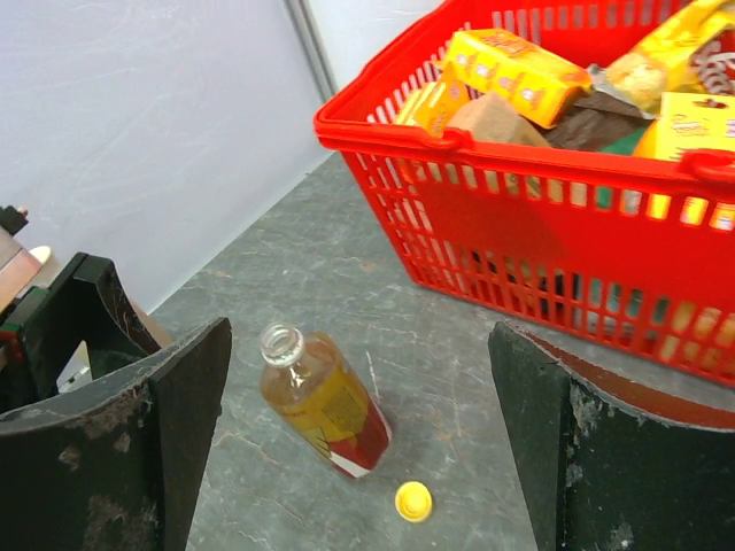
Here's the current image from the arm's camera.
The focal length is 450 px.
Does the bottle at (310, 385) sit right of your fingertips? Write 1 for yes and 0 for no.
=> 0
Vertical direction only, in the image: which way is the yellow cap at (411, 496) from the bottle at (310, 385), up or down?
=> Down
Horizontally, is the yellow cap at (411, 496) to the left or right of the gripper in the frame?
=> Right
